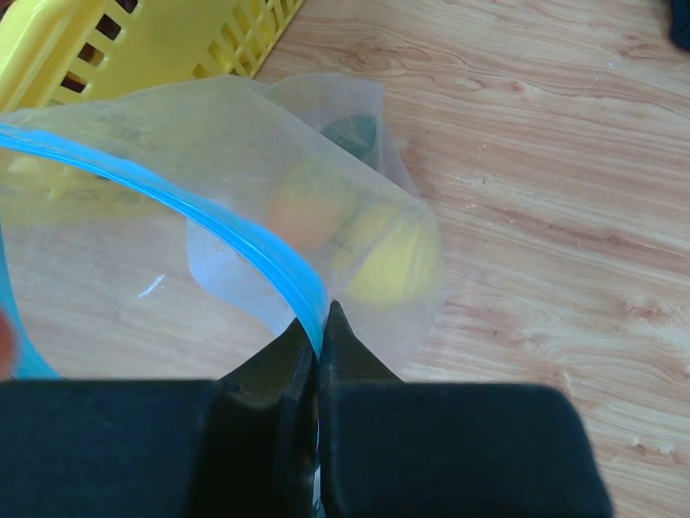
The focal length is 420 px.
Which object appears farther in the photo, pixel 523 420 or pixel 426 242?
pixel 426 242

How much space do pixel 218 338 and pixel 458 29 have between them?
36.0 cm

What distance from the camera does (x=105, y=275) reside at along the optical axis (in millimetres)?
402

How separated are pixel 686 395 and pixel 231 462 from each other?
1.514ft

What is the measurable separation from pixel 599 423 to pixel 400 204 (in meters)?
0.264

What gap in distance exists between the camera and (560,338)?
372mm

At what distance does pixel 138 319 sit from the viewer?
40.0cm

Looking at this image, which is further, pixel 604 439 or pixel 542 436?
pixel 604 439

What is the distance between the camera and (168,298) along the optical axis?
39.8 cm

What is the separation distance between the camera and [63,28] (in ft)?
0.525

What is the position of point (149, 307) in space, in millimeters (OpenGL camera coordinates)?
(-184, -48, -399)

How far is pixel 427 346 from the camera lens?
1.247 ft

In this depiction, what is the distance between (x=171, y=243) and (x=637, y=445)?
0.460 metres

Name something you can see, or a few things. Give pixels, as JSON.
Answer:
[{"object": "blue zipper", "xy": [206, 226]}]

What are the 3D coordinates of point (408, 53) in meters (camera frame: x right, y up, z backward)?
(0.061, 0.186, -0.382)

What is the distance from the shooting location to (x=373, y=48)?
0.384m

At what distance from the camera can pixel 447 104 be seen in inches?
14.93

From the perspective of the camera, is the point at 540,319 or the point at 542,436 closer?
the point at 542,436
